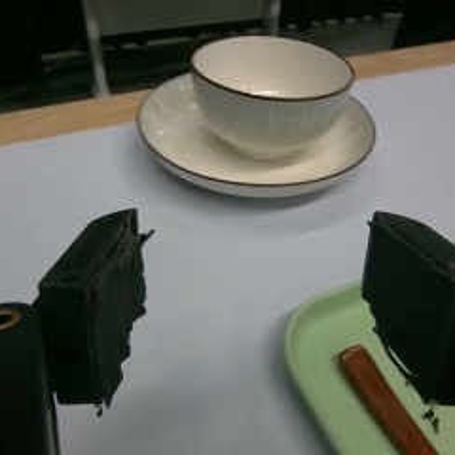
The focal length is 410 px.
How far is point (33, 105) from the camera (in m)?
1.591
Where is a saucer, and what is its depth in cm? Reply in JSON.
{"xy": [192, 152], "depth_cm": 32.4}
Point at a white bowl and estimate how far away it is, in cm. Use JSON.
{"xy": [273, 80], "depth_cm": 33.4}
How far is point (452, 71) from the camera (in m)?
0.468
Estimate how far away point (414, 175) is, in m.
0.322
